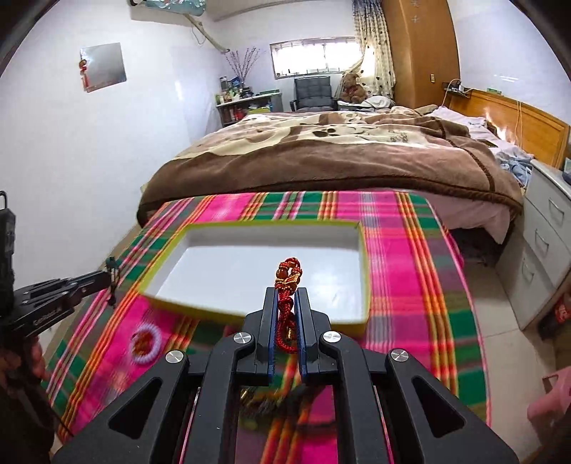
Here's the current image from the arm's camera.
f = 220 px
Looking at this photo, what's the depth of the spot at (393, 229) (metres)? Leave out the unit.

0.310

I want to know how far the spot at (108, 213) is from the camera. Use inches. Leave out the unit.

45.8

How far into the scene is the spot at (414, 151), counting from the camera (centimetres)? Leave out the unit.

72.1

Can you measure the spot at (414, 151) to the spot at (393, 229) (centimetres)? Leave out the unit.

64.1

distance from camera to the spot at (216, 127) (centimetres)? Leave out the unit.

236.3

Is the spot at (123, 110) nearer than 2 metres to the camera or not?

Yes.

